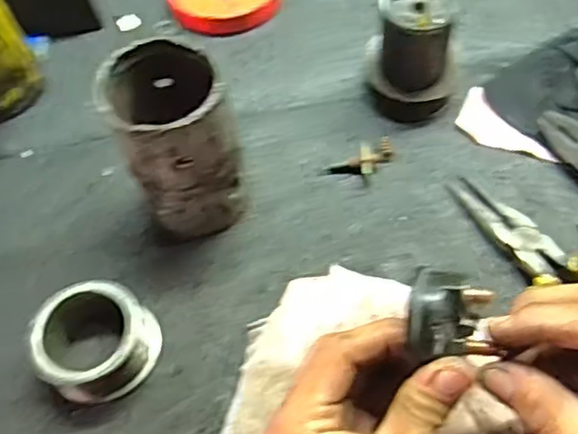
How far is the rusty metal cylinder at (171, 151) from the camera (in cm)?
38.8
